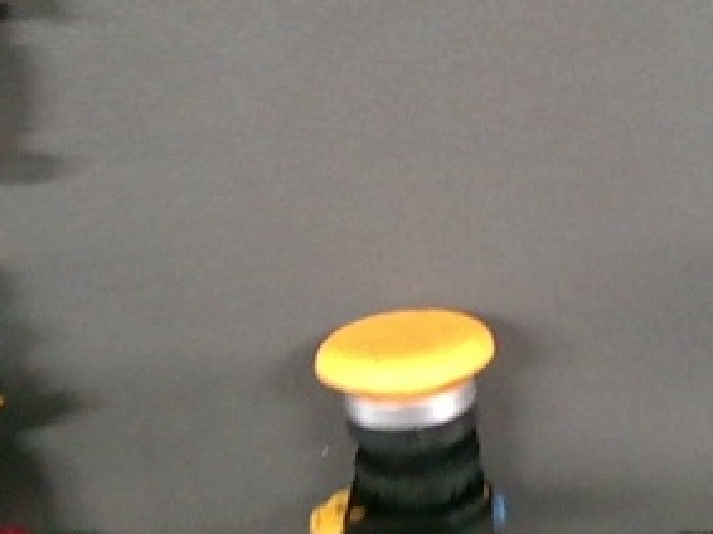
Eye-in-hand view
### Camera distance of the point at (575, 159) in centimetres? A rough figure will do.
~22 centimeters

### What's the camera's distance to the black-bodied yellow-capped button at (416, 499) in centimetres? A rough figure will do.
~21 centimeters

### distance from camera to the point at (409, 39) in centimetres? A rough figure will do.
~22 centimeters

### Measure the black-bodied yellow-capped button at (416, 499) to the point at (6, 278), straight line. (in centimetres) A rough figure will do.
~11 centimeters

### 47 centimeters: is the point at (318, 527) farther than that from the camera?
no

